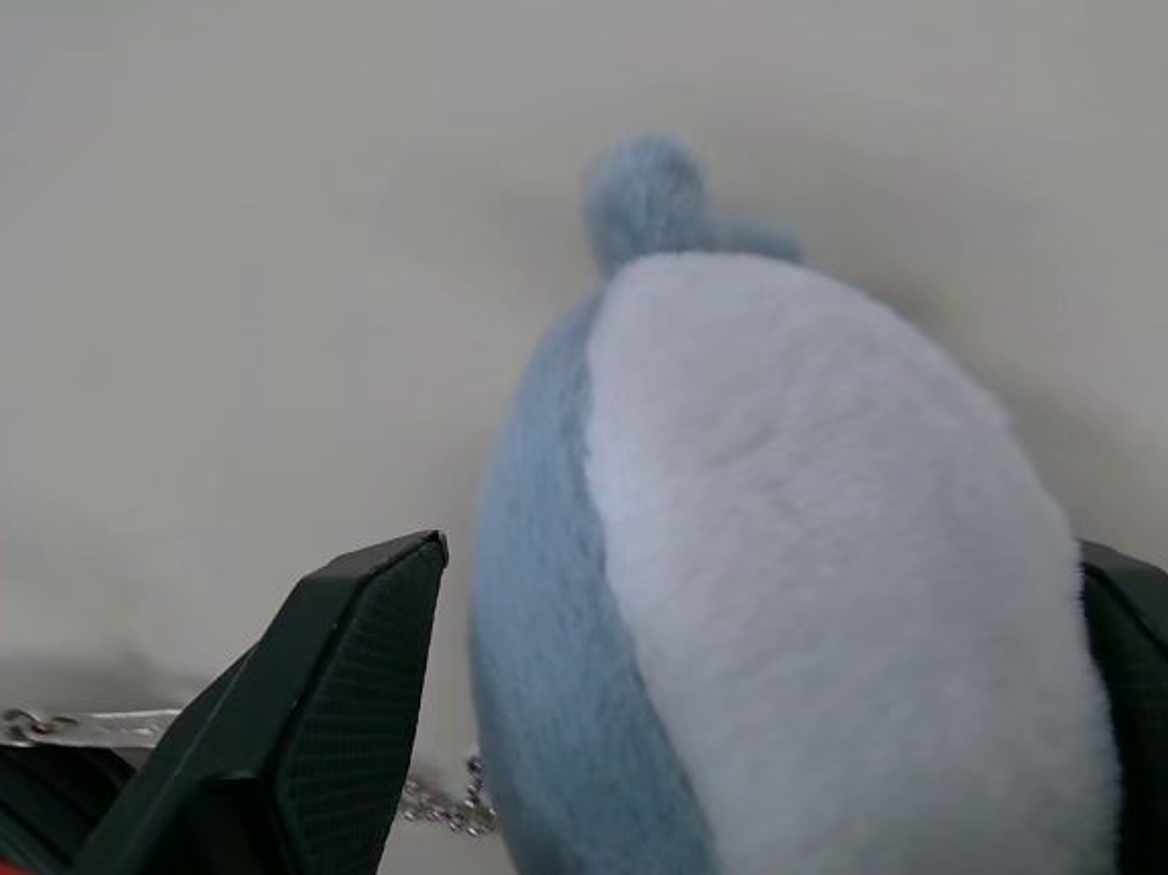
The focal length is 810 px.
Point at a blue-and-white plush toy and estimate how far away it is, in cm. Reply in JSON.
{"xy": [795, 705], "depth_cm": 6.3}
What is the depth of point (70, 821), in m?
0.118
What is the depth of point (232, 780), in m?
0.058
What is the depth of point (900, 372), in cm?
7.5
